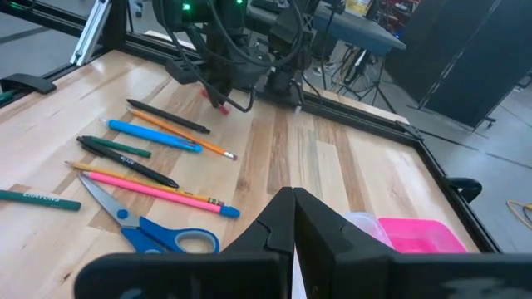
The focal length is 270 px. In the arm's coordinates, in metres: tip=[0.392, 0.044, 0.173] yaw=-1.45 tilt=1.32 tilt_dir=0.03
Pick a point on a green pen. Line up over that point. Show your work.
Green pen: pixel (54, 203)
Spot straight below the gripper: below the image
Error right in the image ~ -0.169 m
Error up in the image ~ 0.108 m
Image right, in the arm's axes = (cos(yaw), sin(yaw)) = (cos(-1.45), sin(-1.45)) = (0.121, -0.993)
Image up, in the arm's axes = (-sin(yaw), cos(yaw)) = (0.993, 0.121)
Move = error right * image right + error up * image up = -0.169 * (0.121, -0.993) + 0.108 * (0.993, 0.121) = (0.087, 0.181) m
New position = tip + move = (0.392, 0.044) + (0.087, 0.181) = (0.479, 0.225) m
Length of the move = sqrt(0.087**2 + 0.181**2) = 0.201 m
Lined up before the move (within 0.02 m)? 0.201 >= 0.02, so no
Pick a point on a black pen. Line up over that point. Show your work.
Black pen: pixel (91, 146)
Spot straight below the gripper: below the image
Error right in the image ~ -0.178 m
Error up in the image ~ 0.197 m
Image right, in the arm's axes = (cos(yaw), sin(yaw)) = (cos(-1.45), sin(-1.45)) = (0.121, -0.993)
Image up, in the arm's axes = (-sin(yaw), cos(yaw)) = (0.993, 0.121)
Move = error right * image right + error up * image up = -0.178 * (0.121, -0.993) + 0.197 * (0.993, 0.121) = (0.174, 0.201) m
New position = tip + move = (0.392, 0.044) + (0.174, 0.201) = (0.566, 0.245) m
Length of the move = sqrt(0.174**2 + 0.201**2) = 0.266 m
Lined up before the move (within 0.02 m)? 0.266 >= 0.02, so no
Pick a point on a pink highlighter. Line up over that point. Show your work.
Pink highlighter: pixel (226, 211)
Spot straight below the gripper: below the image
Error right in the image ~ 0.002 m
Error up in the image ~ 0.143 m
Image right, in the arm's axes = (cos(yaw), sin(yaw)) = (cos(-1.45), sin(-1.45)) = (0.121, -0.993)
Image up, in the arm's axes = (-sin(yaw), cos(yaw)) = (0.993, 0.121)
Move = error right * image right + error up * image up = 0.002 * (0.121, -0.993) + 0.143 * (0.993, 0.121) = (0.142, 0.015) m
New position = tip + move = (0.392, 0.044) + (0.142, 0.015) = (0.534, 0.059) m
Length of the move = sqrt(0.142**2 + 0.015**2) = 0.143 m
Lined up before the move (within 0.02 m)? 0.143 >= 0.02, so no
